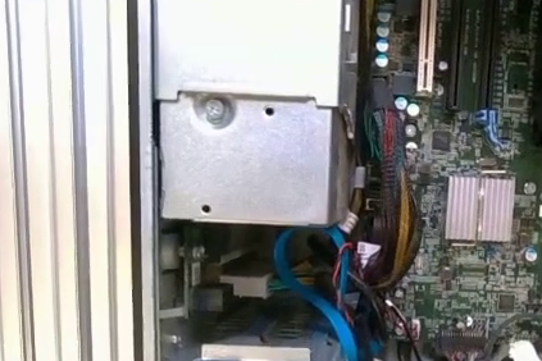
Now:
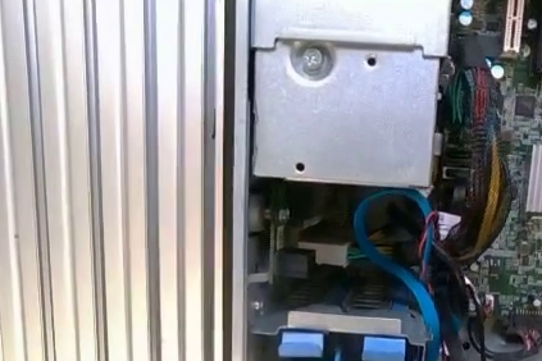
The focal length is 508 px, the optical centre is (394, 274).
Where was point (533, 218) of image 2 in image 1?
[453, 245]
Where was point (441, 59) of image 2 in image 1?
[334, 108]
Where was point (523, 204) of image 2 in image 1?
[443, 232]
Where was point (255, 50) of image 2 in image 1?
[159, 102]
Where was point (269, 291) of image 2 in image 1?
[187, 325]
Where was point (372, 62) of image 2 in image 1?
[269, 112]
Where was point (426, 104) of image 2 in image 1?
[321, 149]
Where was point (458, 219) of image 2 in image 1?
[377, 248]
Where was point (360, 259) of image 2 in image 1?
[282, 290]
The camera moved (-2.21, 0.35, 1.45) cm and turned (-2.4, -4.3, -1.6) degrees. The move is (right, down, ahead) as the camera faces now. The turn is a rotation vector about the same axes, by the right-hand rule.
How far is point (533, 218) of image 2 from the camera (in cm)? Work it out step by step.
Match in image 1: (453, 245)
Lens distortion: small
With the camera's turn undone = (453, 245) rotated by (2.4, 4.3, 1.6) degrees = (493, 225)
Parallax in x = 493 − 533 = -40 px
Pixels from centre = 493 − 394 = 99 px
Depth = (focal length × move right − pixels from centre × move ahead) ÷ parallax = (508 × (-2.21) − 99 × 1.45) ÷ (-40) = (-1122.68 − 143.55) ÷ (-40) = -1266.23 ÷ (-40) = 31.7 cm
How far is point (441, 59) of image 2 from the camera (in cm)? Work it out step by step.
Match in image 1: (334, 108)
Lens distortion: small
With the camera's turn undone = (334, 108) rotated by (2.4, 4.3, 1.6) degrees = (377, 84)
Parallax in x = 377 − 441 = -64 px
Pixels from centre = 377 − 394 = -17 px
Depth = (focal length × move right − pixels from centre × move ahead) ÷ parallax = (508 × (-2.21) − (-17) × 1.45) ÷ (-64) = (-1122.68 − (-24.65)) ÷ (-64) = -1098.03 ÷ (-64) = 17.2 cm
